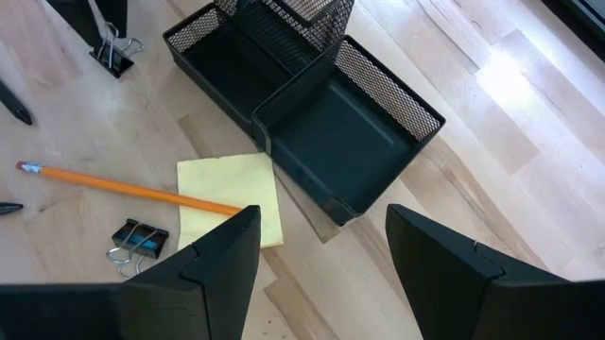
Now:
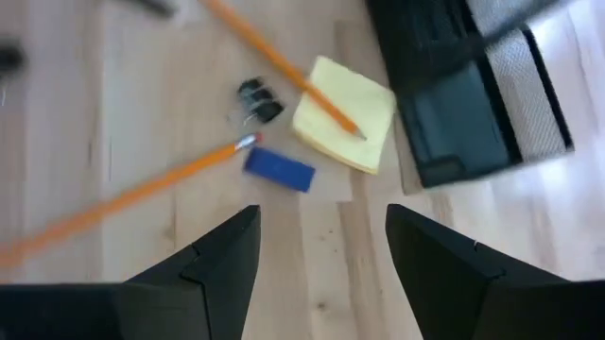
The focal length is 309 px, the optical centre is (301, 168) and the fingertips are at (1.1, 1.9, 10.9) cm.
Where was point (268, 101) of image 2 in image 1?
[150, 236]
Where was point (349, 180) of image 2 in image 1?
[266, 262]
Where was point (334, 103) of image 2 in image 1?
[212, 199]
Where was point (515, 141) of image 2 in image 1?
[409, 131]
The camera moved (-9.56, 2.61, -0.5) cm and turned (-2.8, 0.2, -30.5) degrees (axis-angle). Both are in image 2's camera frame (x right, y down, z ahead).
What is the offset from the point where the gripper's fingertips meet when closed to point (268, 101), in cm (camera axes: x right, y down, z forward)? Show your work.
In image 1: (150, 236)
Lens distortion: small
Corrected for the turn = (150, 236) rotated by (2.8, -0.2, 30.5) degrees = (139, 135)
Parallax in x = 139 - 268 = -129 px
Pixels from centre = 139 - 301 = -162 px
Depth = (focal length * move right - pixels from centre * move ahead) / parallax = (309 * (-9.56) - (-162) * (-0.5)) / (-129) = (-2954.04 - 81) / (-129) = -3035.04 / (-129) = 23.5 cm
Right of the camera = (x - centre x) * depth / focal length = (268 - 301) * 23.5 / 309 = -2.5 cm
Down from the camera = (y - centre y) * depth / focal length = (101 - 168) * 23.5 / 309 = -5.1 cm
From the fingertips = (right, down, depth) - fingertips = (-2.5, -5.1, 23.5) - (1.1, 1.9, 10.9) = (-3.6, -7.0, 12.6) cm
If I closed now, would that point be between the fingertips? no
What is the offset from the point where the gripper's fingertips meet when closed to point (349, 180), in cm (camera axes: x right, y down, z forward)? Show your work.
In image 1: (266, 262)
Lens distortion: small
Corrected for the turn = (266, 262) rotated by (2.8, -0.2, 30.5) degrees = (227, 216)
Parallax in x = 227 - 349 = -122 px
Pixels from centre = 227 - 301 = -74 px
Depth = (focal length * move right - pixels from centre * move ahead) / parallax = (309 * (-9.56) - (-74) * (-0.5)) / (-122) = (-2954.04 - 37) / (-122) = -2991.04 / (-122) = 24.5 cm
Right of the camera = (x - centre x) * depth / focal length = (349 - 301) * 24.5 / 309 = 3.8 cm
Down from the camera = (y - centre y) * depth / focal length = (180 - 168) * 24.5 / 309 = 1.0 cm
From the fingertips = (right, down, depth) - fingertips = (3.8, 1.0, 24.5) - (1.1, 1.9, 10.9) = (2.7, -0.9, 13.6) cm
If I closed now, would that point be between the fingertips? no
